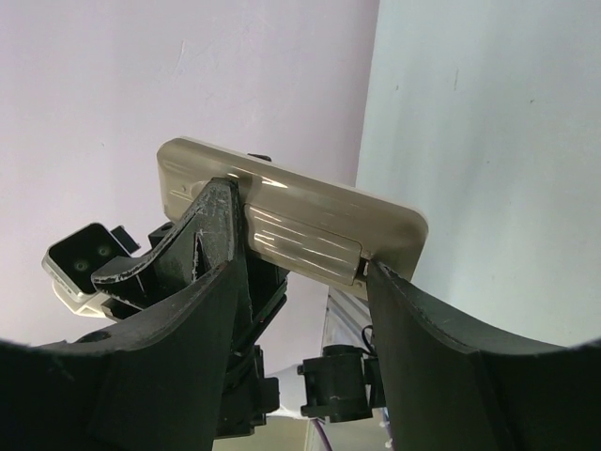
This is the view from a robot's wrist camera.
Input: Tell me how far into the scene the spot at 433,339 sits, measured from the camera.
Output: Estimated at 74 mm.
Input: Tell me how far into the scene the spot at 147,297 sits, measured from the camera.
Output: Estimated at 205 mm.
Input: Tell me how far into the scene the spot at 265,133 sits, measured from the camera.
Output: Estimated at 681 mm.
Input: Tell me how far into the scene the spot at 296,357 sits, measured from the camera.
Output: Estimated at 795 mm.
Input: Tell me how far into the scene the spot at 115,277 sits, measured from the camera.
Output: Estimated at 206 mm.
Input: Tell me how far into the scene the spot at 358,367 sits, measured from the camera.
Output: Estimated at 441 mm.
